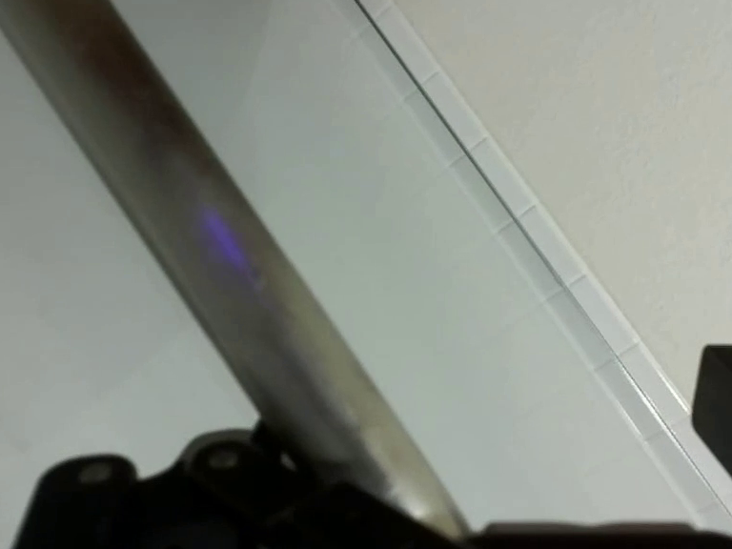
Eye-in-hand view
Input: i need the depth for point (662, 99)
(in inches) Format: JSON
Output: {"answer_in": 35.1}
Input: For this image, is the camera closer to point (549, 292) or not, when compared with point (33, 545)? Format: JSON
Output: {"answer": false}
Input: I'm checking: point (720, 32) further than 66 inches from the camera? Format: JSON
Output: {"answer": false}
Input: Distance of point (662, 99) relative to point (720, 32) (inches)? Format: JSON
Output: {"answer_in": 3.8}
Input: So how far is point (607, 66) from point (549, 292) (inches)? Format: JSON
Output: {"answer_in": 11.9}
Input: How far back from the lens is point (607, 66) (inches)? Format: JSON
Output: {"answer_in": 35.6}
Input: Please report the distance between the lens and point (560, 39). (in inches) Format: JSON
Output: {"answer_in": 36.0}
